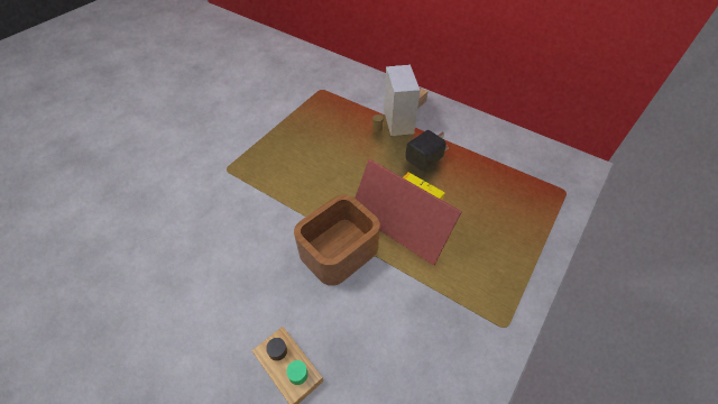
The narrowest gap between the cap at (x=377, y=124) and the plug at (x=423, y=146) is 2.7 inches.
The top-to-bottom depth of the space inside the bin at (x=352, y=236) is 1.6 inches.
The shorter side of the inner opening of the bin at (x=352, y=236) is 2.2 inches.
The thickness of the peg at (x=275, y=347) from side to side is 0.7 inches.
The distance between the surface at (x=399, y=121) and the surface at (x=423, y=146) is 2.7 inches.
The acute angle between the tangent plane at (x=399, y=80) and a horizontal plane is 0 degrees.
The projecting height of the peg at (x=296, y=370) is 0.6 inches.
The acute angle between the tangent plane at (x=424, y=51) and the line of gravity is 0 degrees.
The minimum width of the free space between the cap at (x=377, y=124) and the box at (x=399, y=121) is 0.4 inches.
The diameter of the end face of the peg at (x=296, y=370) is 0.7 inches.
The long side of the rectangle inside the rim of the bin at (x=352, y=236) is 2.8 inches.
